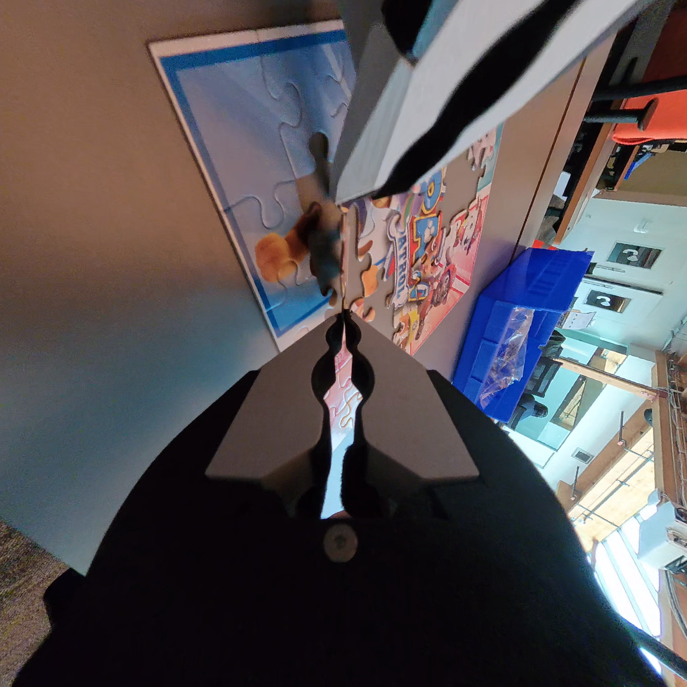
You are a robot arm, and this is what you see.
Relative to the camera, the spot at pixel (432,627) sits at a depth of 1.6 inches.
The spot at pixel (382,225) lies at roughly 6.5 inches from the camera.
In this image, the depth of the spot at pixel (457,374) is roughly 19.2 inches.
